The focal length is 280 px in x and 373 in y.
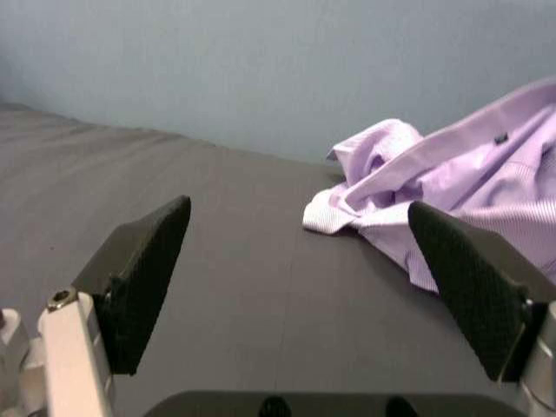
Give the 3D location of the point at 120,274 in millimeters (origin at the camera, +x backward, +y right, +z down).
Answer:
(-81, -45, 14)

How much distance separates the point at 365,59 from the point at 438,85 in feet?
0.565

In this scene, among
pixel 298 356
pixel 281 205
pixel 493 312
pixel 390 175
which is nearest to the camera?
pixel 493 312

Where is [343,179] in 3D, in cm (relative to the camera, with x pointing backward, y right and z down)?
(-62.5, 15.1, -5.1)

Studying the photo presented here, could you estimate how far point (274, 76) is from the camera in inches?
27.07

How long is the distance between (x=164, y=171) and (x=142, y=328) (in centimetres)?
51.9

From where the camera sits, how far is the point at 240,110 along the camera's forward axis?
730 millimetres

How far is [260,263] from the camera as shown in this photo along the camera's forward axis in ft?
1.276

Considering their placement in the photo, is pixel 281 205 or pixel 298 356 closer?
pixel 298 356

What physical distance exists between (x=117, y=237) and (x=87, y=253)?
13.50 inches

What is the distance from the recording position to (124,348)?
0.081m

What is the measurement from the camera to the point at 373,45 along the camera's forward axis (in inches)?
24.88

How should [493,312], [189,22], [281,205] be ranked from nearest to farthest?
[493,312], [281,205], [189,22]

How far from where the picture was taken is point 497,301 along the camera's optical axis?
82 mm

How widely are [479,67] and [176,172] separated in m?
0.677

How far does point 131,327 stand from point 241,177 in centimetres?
51.0

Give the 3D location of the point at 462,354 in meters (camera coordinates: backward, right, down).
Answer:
(-0.305, 0.205, 0.119)

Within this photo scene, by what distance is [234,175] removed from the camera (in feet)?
1.933

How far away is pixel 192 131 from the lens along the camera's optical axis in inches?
30.28

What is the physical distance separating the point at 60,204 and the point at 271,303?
1.216 feet

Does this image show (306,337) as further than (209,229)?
No

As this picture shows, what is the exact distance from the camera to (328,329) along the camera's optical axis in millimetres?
317
